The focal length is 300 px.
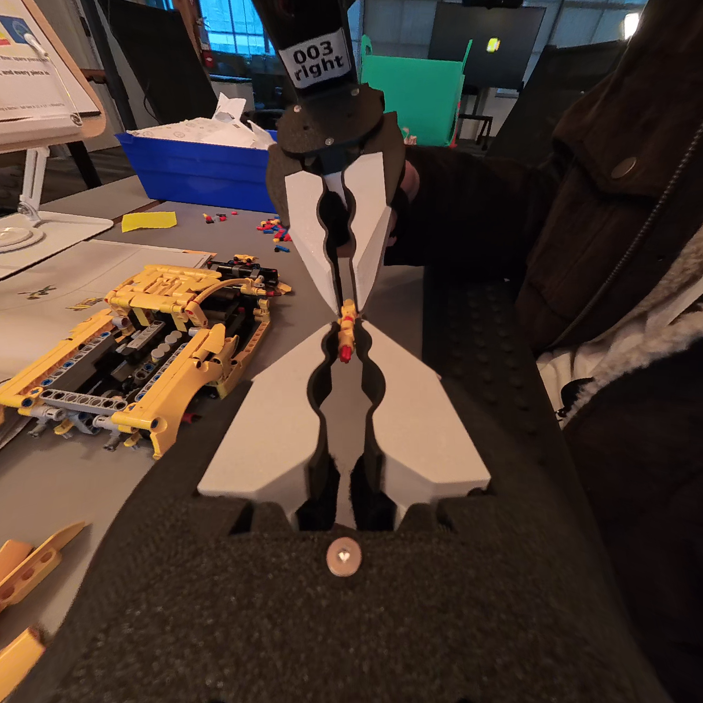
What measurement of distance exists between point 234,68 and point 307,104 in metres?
6.748

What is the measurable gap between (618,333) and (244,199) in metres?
0.577

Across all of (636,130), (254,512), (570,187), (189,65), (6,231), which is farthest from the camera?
(189,65)

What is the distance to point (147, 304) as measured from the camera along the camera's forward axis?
214mm

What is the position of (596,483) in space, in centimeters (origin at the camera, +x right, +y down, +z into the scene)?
(15.9, 8.6, 19.3)

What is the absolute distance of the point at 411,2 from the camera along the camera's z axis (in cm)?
464.5

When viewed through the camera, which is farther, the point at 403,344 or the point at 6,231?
the point at 6,231

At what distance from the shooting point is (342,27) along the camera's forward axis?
16.4 cm

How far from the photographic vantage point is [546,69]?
104.0cm

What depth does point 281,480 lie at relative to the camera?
0.066 meters

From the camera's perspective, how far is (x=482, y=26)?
157.91 inches

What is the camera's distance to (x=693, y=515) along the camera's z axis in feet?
0.495

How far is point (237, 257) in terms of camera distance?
35.0cm

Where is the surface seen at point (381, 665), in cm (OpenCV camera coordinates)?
(0.4, 4.1, 3.9)

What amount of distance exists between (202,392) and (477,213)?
1.009 feet

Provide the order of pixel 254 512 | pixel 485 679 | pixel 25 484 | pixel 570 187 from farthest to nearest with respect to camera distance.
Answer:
1. pixel 570 187
2. pixel 25 484
3. pixel 254 512
4. pixel 485 679

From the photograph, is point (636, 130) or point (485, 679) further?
point (636, 130)

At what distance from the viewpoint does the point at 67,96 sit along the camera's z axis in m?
0.378

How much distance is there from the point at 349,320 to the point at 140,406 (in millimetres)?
133

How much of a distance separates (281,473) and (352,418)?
0.546ft

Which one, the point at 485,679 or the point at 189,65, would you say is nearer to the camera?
the point at 485,679

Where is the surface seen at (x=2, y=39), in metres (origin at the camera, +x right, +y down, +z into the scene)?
(-0.391, -0.349, 0.329)
